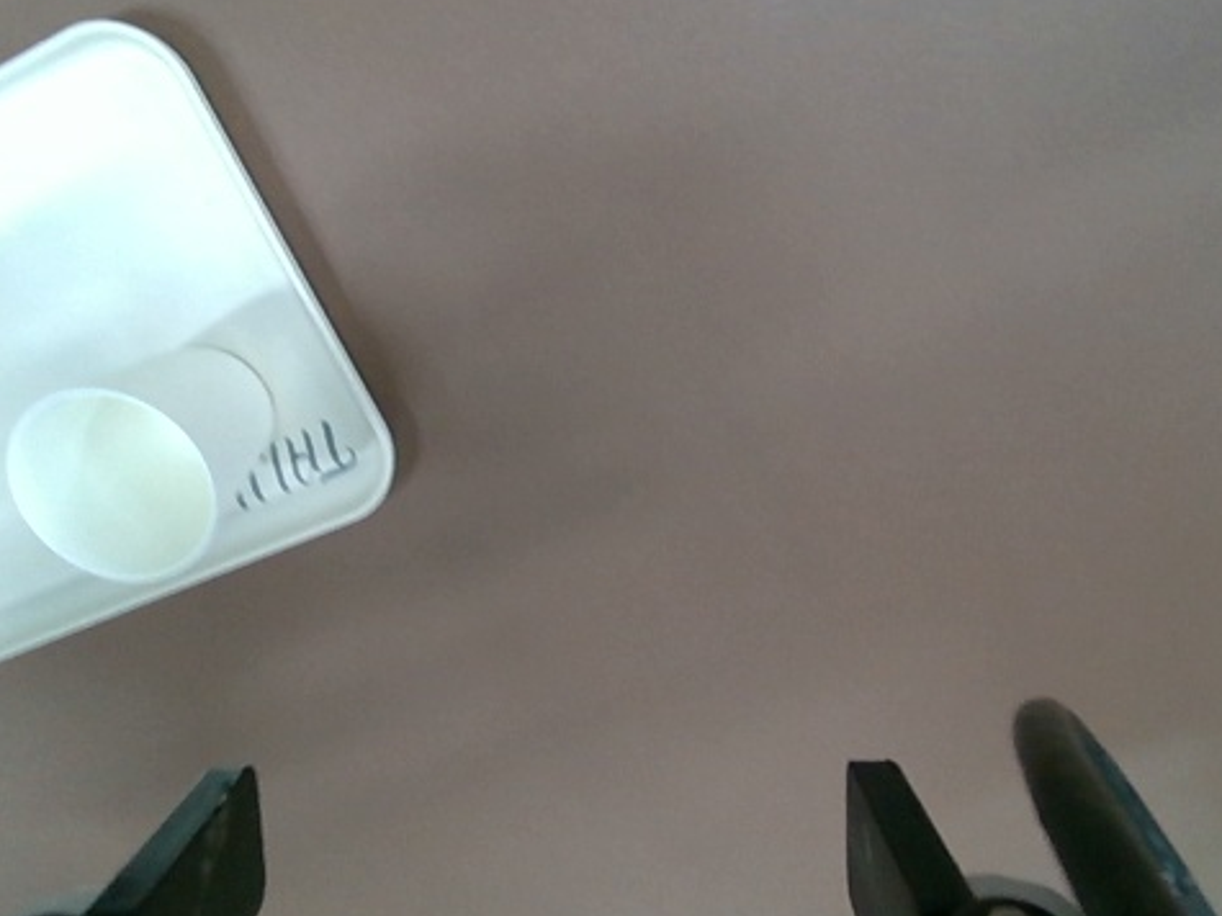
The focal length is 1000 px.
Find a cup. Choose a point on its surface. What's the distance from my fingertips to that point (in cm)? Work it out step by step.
Where the fingertips would meet: at (552, 778), depth ≈ 16.4 cm
Cup: at (124, 469), depth ≈ 39.8 cm
Forward = object depth − fingertip depth = 39.8 − 16.4 = 23.4 cm
Right of the fingertips ≈ -18.7 cm
Down from the fingertips ≈ -3.8 cm
Total distance = √(forward² + right² + down²) = √(23.4² + (-18.7)² + (-3.8)²) = 30.2 cm
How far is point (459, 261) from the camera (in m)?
0.40
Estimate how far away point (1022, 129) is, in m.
0.37
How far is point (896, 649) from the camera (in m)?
0.45
